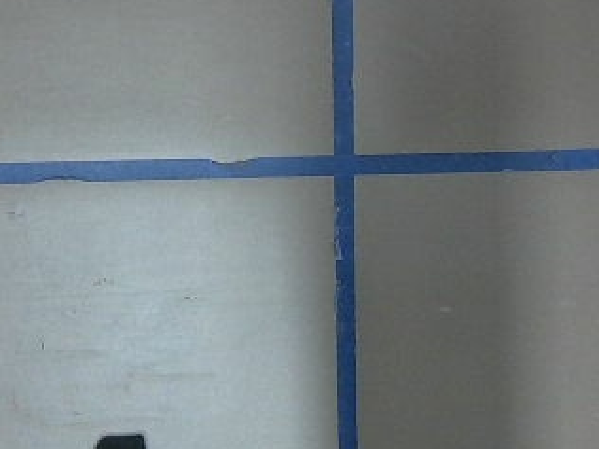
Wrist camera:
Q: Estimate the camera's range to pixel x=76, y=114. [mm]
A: 416 mm or so.
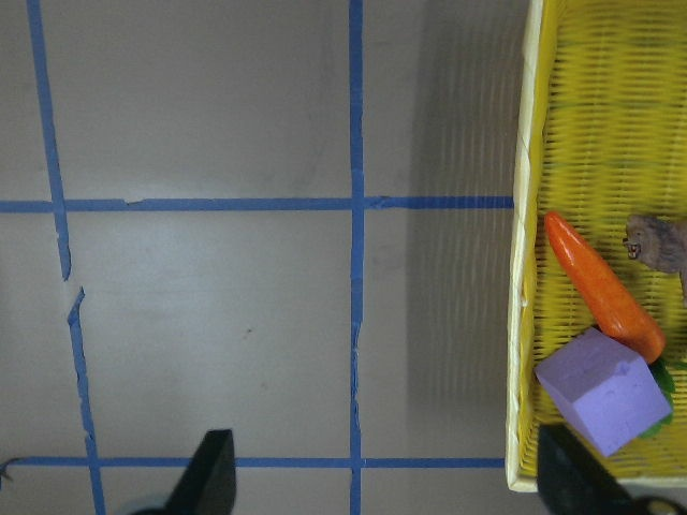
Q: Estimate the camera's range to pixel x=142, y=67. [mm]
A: 378 mm or so.
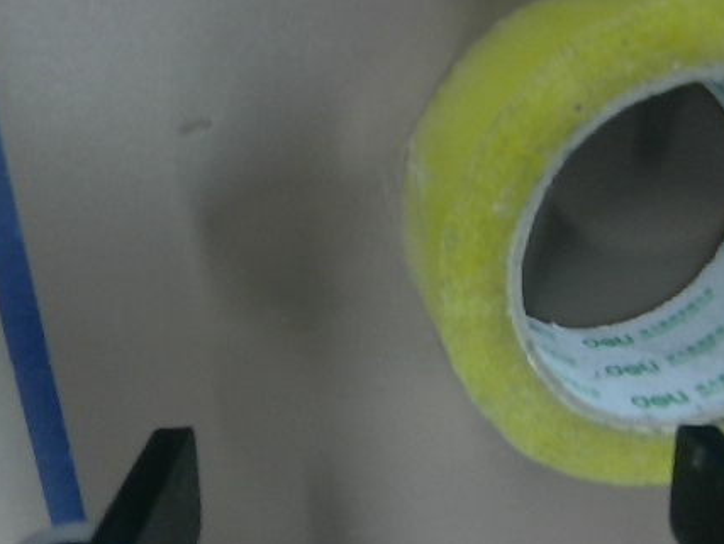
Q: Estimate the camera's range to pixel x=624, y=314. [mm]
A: 223 mm or so.
